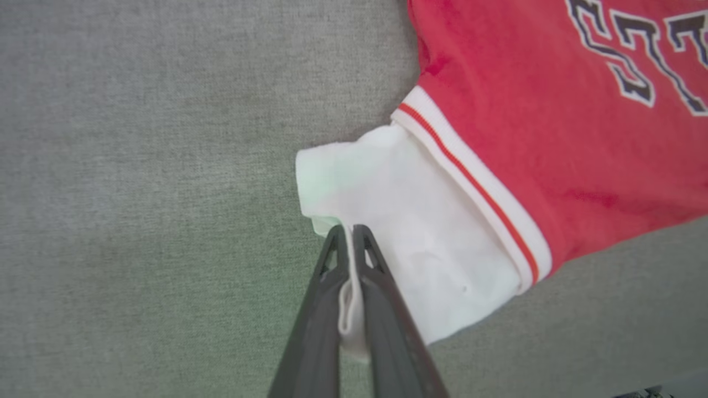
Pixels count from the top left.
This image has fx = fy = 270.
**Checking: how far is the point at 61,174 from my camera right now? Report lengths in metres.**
0.11

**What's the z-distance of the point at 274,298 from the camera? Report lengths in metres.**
0.12

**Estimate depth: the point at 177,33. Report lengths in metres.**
0.12

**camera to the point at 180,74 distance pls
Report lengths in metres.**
0.12

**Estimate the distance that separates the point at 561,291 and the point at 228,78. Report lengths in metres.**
0.19

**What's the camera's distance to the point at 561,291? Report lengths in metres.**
0.14

